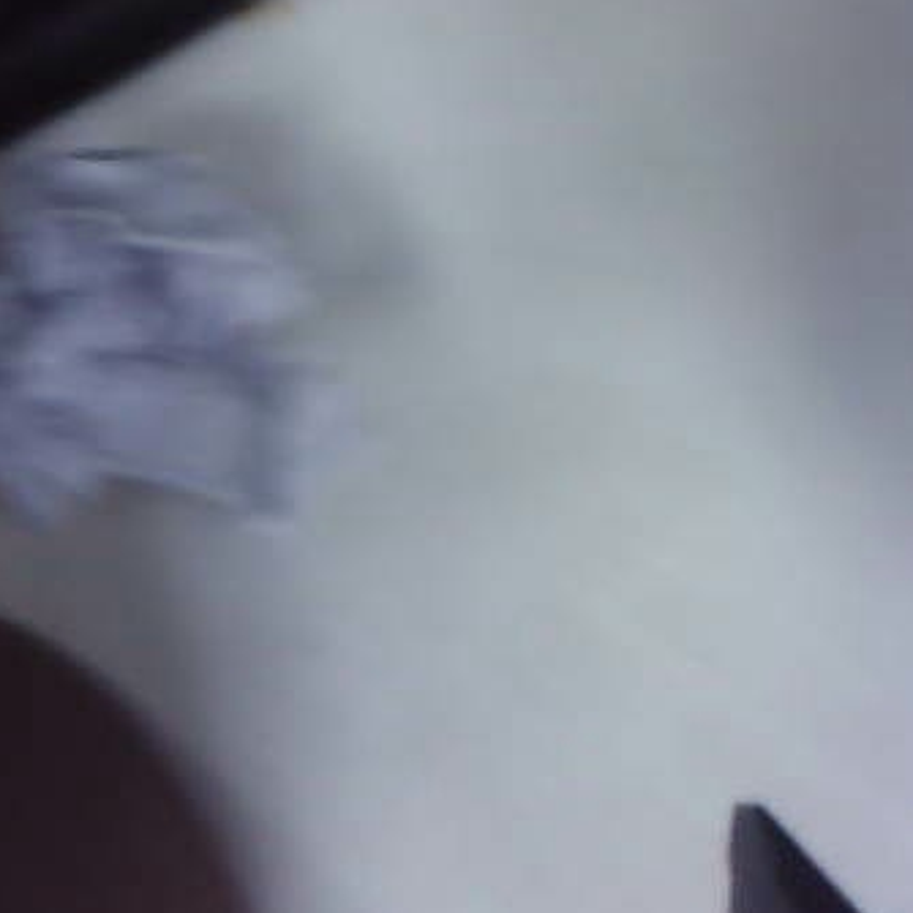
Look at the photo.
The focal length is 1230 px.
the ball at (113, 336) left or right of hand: left
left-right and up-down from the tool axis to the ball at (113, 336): left: 4.7cm / down: 2.2cm
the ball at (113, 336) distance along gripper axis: 11.3cm
